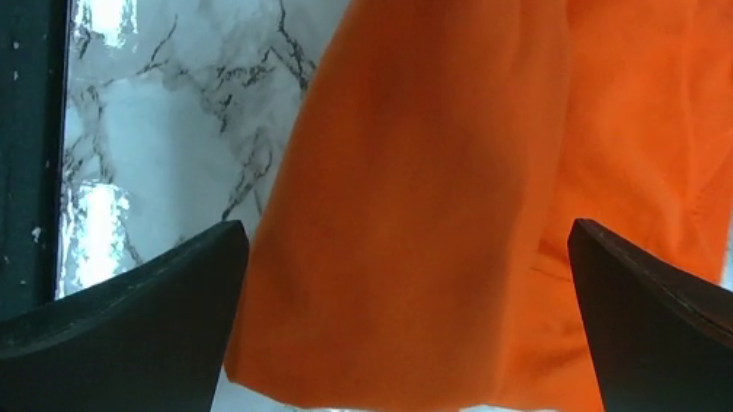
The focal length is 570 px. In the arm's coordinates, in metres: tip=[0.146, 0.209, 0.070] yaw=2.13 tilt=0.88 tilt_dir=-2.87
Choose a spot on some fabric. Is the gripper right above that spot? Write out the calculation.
Fabric: pixel (543, 64)
Going straight down, the gripper lands at: (405, 234)
Offset right in the image ≈ 0.044 m
Offset up in the image ≈ 0.047 m
Image right, in the arm's axes = (cos(yaw), sin(yaw)) = (cos(2.13), sin(2.13)) = (-0.531, 0.848)
Image up, in the arm's axes = (-sin(yaw), cos(yaw)) = (-0.848, -0.531)
Move = offset right × image right + offset up × image up = 0.044 × (-0.531, 0.848) + 0.047 × (-0.848, -0.531) = (-0.063, 0.012) m
Target = tip + move = (0.146, 0.209) + (-0.063, 0.012) = (0.083, 0.221) m
Length of the move = √((-0.063)² + 0.012²) = 0.064 m
Lined up (within 0.02 m)? 0.064 ≥ 0.02, so no
